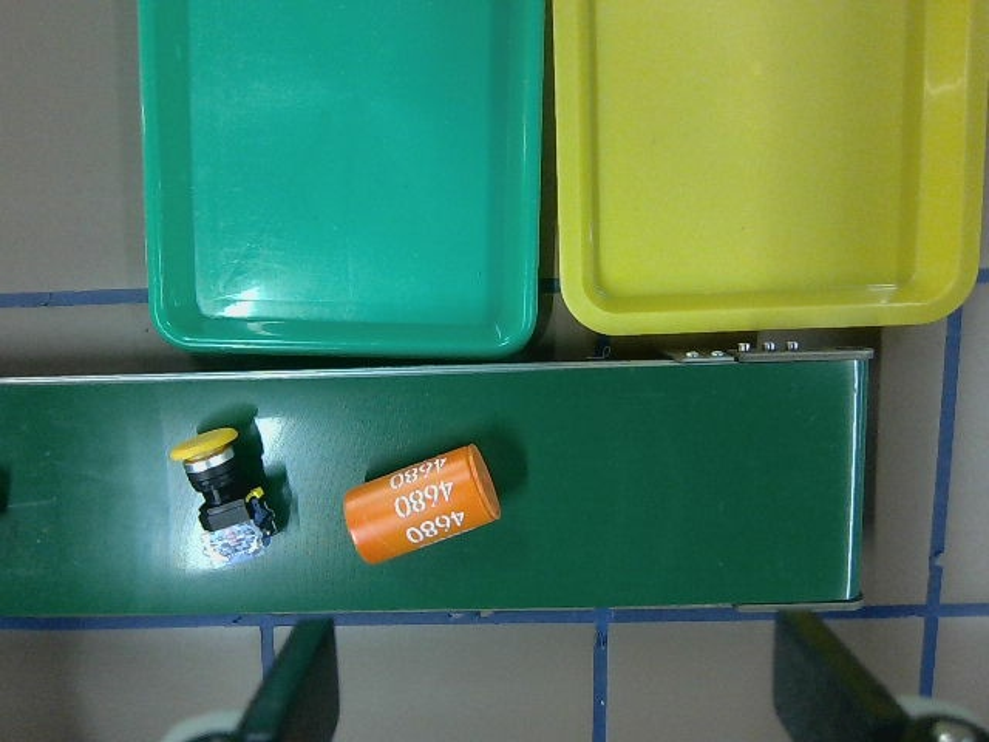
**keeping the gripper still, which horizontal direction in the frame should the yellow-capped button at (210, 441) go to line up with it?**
right

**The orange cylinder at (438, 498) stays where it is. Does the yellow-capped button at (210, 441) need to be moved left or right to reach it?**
right

